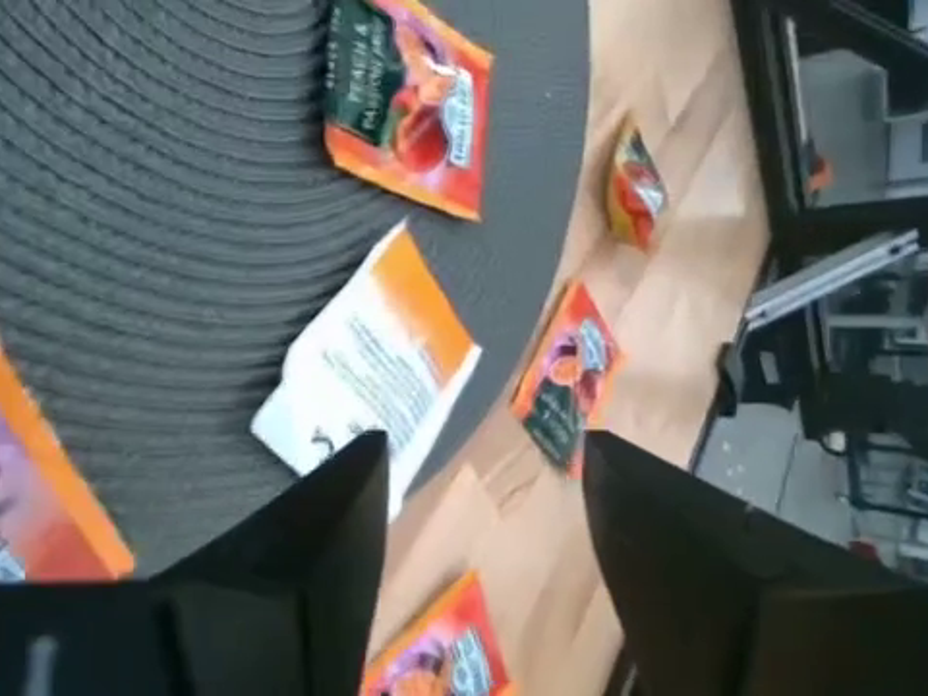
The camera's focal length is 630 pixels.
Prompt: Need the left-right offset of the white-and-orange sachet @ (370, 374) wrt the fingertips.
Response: left 2.9 centimeters

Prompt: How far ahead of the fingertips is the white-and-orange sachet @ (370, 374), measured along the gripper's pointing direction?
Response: 7.8 centimeters

